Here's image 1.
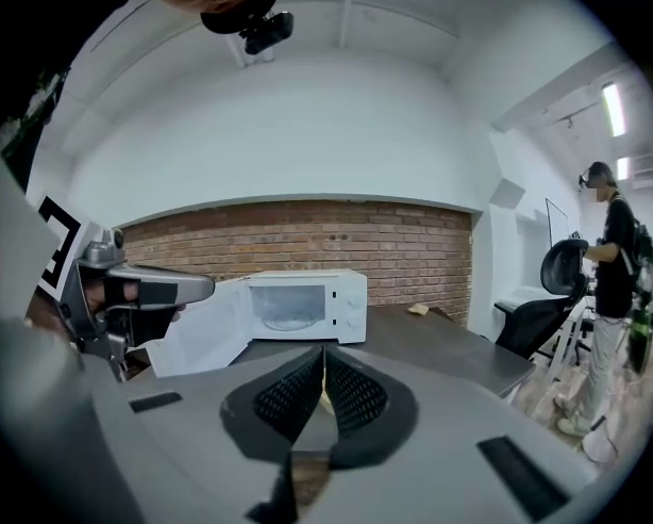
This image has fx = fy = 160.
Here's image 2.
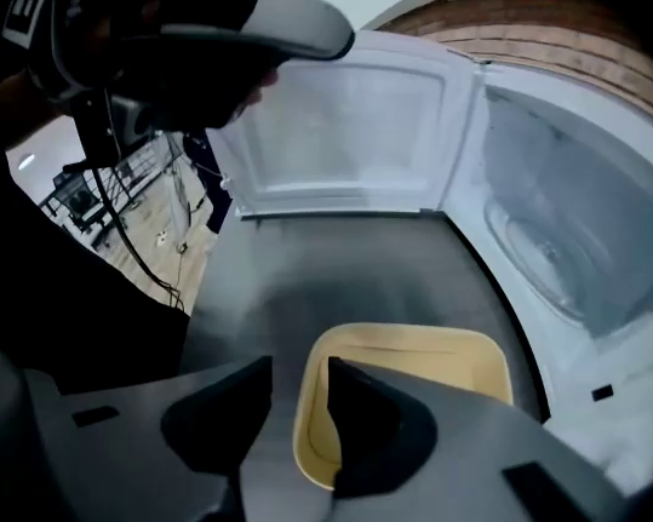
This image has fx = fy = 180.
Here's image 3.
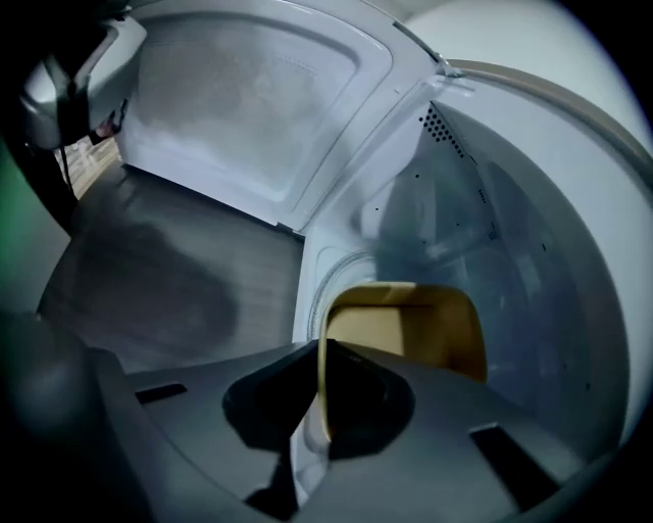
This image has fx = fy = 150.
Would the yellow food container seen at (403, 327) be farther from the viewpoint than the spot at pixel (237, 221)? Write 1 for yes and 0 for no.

0

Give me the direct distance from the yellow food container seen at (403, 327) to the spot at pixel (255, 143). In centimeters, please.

roughly 23.8 centimetres

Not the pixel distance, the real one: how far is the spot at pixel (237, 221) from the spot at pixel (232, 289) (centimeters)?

roughly 9.6 centimetres

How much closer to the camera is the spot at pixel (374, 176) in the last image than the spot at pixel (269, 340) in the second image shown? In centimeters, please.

3.8 centimetres

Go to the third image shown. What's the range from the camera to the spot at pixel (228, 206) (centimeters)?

roughly 19.3 centimetres

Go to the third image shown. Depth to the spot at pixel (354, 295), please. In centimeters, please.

roughly 12.4 centimetres

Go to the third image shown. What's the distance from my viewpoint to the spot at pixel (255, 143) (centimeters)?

roughly 12.4 centimetres

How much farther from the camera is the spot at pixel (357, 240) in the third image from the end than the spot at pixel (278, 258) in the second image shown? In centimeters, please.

73.5 centimetres

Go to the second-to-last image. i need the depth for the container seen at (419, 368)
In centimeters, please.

roughly 13.4 centimetres

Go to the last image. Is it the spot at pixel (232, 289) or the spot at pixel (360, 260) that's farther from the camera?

the spot at pixel (360, 260)

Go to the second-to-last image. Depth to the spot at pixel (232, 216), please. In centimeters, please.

roughly 30.8 centimetres

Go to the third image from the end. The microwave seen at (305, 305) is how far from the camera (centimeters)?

roughly 72.7 centimetres

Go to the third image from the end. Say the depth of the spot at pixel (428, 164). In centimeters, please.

roughly 85.3 centimetres

